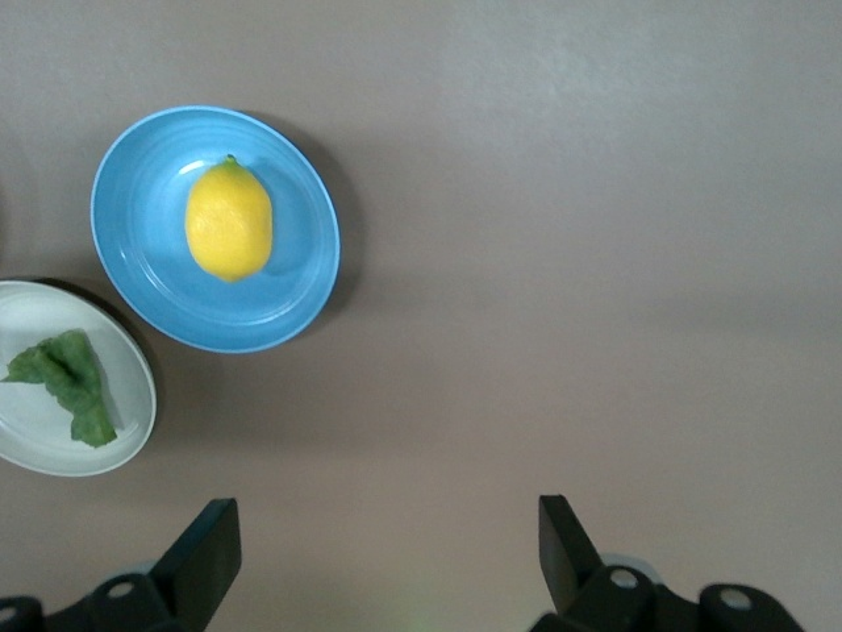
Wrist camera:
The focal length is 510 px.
Judging by the image, how wide do you think the yellow lemon is?
(A) 0.027 metres (B) 0.012 metres (C) 0.058 metres
C
The yellow lemon and the dark-green lettuce: which is further from the camera?
(A) the dark-green lettuce (B) the yellow lemon
A
Using depth, how far is the blue plate at (145, 199) from the yellow lemon at (228, 220)?
(A) 0.158 metres (B) 0.247 metres (C) 0.101 metres (D) 0.065 metres
C
Can you tell how far the blue plate is from the camera?
(A) 0.403 metres (B) 0.193 metres (C) 0.842 metres
A
